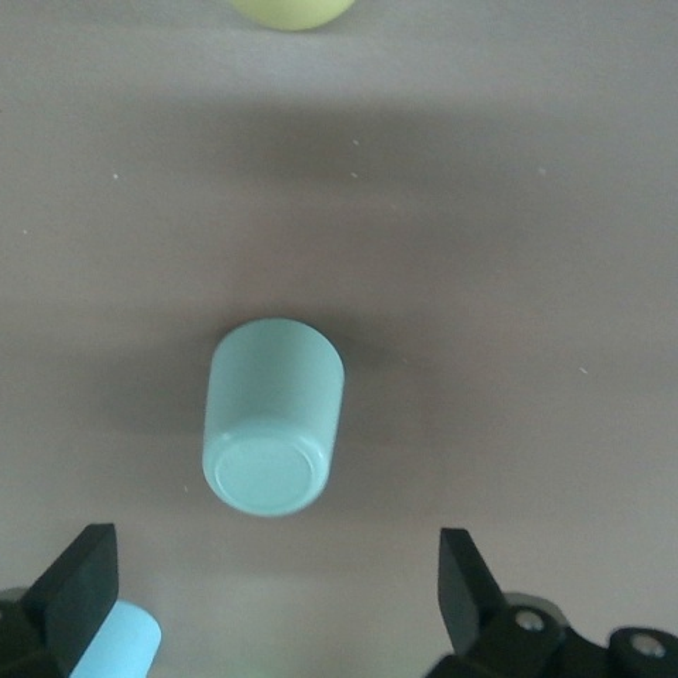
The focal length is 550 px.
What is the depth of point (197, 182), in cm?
26.5
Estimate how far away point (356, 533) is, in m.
0.37
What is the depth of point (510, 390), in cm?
31.7
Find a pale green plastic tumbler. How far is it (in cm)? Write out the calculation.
Pixel: (277, 373)
Opposite edges: (259, 514), (284, 319)
Span in pixels = sqrt((284 - 259)^2 + (514 - 319)^2) = 197 px
Physical span: about 10.1 cm
Depth = focal length * physical span / span in pixels = 550 * 10.1 / 197 = 28.2 cm
